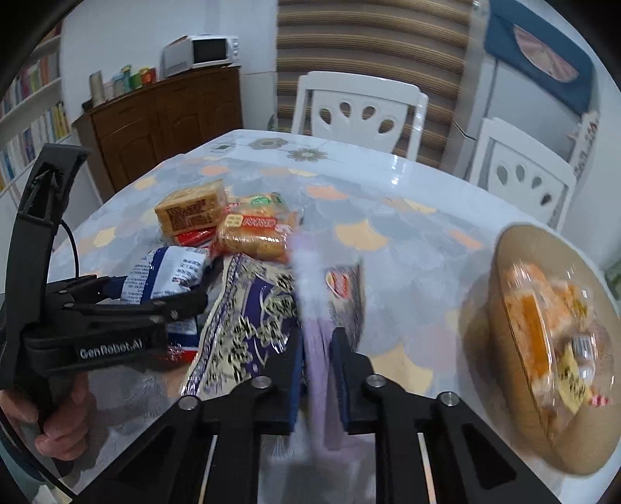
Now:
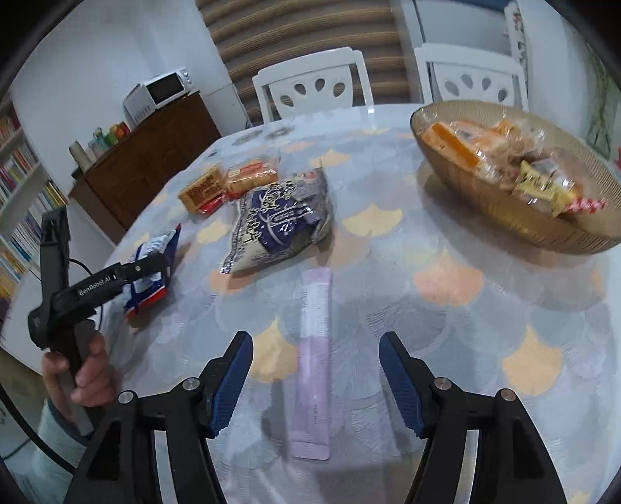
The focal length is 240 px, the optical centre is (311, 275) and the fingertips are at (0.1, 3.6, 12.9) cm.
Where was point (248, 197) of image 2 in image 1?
[243, 283]
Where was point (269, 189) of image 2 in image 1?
[277, 286]
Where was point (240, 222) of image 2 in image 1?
[221, 317]
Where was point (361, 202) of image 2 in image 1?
[389, 338]
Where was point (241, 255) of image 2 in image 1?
[215, 390]
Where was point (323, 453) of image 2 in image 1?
out of view
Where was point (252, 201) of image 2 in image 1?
[247, 299]
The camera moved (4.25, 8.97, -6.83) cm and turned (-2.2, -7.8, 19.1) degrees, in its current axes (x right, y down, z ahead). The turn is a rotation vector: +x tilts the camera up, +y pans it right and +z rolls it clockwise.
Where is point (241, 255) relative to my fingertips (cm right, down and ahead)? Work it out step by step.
In image 1: (215, 390)
Lens distortion: too large to triangulate
Depth ~ 19.7 cm
Right of the camera ~ -5.9 cm
Down from the camera ~ -1.7 cm
Offset = (right, down, depth) - fingertips = (-5.9, -1.7, 19.7) - (0.1, 3.6, 12.9) = (-6.0, -5.3, 6.8) cm
Between the fingers? no
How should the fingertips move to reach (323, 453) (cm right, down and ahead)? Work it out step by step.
In image 1: out of view, so can't triangulate
Depth ~ 11.3 cm
Right of the camera ~ 0.7 cm
Down from the camera ~ 10.5 cm
Offset = (right, down, depth) - fingertips = (0.7, 10.5, 11.3) - (0.1, 3.6, 12.9) = (0.6, 6.9, -1.6) cm
Between the fingers? no
